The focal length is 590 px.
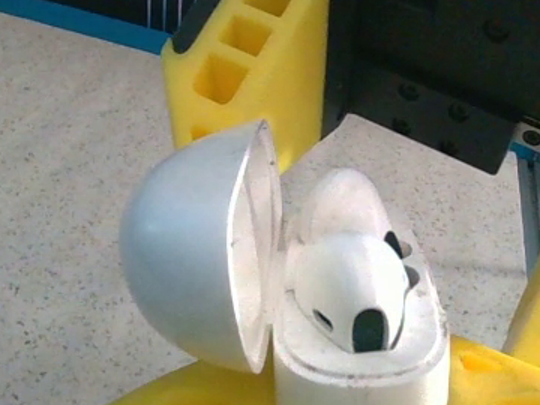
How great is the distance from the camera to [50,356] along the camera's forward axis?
38.2 centimetres

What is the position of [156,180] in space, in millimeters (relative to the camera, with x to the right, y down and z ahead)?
(-13, -3, 71)

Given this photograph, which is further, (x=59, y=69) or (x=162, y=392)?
(x=59, y=69)

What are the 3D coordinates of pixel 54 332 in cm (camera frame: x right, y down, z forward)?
(-13.3, 8.0, 39.3)

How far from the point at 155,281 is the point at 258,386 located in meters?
0.02

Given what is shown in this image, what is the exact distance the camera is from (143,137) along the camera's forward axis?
0.54 meters

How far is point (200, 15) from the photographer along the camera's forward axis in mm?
131

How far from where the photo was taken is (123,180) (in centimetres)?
49.7

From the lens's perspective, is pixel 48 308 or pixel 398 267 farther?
pixel 48 308

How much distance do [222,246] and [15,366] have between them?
35.7 centimetres

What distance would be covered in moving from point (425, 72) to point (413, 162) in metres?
0.41

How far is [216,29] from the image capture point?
0.422 ft

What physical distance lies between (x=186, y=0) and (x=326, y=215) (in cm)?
62.5

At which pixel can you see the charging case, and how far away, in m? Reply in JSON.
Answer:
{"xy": [360, 398], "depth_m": 0.059}

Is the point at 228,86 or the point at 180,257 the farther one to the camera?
the point at 228,86

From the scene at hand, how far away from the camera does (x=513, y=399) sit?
0.219 ft

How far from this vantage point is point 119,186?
49.1 cm

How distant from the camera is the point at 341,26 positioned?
0.15m
